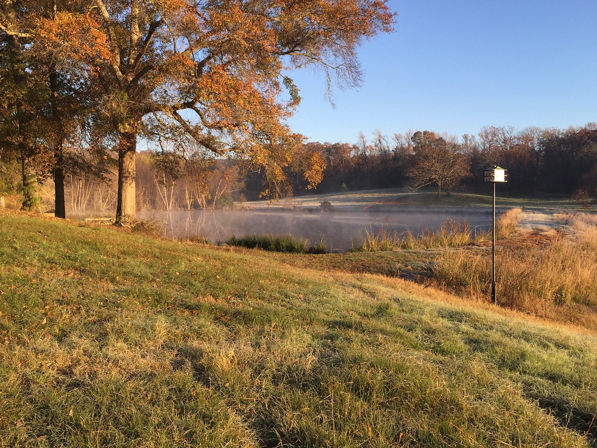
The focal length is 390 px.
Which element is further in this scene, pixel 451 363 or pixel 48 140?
pixel 48 140

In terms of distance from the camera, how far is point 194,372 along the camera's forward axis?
335 centimetres

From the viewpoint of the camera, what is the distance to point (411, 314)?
19.0 feet

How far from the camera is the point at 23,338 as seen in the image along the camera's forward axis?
3819 millimetres

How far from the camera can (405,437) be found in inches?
102

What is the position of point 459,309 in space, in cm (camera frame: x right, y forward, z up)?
(274, 662, -146)

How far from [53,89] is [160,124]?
4.92 metres

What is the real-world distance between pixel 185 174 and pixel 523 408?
15.9m

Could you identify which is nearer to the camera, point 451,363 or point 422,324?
point 451,363

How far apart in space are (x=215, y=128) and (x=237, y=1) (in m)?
4.54

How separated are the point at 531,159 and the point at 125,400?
78.2 metres

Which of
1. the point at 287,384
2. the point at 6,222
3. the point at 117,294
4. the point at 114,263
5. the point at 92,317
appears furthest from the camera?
the point at 6,222

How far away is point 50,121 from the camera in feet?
44.3

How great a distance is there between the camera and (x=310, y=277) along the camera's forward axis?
9000 millimetres

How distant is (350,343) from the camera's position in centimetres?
419

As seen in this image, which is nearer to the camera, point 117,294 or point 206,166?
point 117,294

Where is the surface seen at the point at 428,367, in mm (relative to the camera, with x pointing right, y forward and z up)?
(1168, 3506, -1285)

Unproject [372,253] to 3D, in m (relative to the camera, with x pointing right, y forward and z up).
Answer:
(2.86, 14.95, -1.12)

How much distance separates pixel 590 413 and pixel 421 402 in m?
1.33

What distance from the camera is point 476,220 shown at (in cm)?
3143

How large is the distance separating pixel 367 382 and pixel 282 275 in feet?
18.0

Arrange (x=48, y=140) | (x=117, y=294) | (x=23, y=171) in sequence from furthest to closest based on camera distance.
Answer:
(x=23, y=171) → (x=48, y=140) → (x=117, y=294)

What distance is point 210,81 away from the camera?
11878 millimetres
